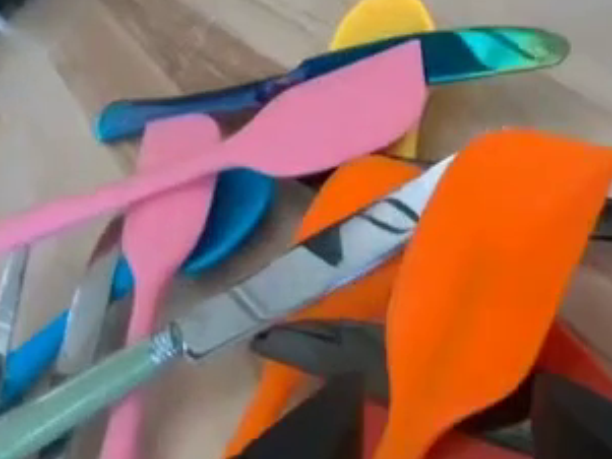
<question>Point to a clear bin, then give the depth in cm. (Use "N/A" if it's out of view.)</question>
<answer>N/A</answer>
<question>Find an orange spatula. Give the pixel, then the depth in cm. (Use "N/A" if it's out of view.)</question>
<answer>(491,265), 13.9 cm</answer>
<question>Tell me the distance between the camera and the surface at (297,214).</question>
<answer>That's 23.4 cm.</answer>
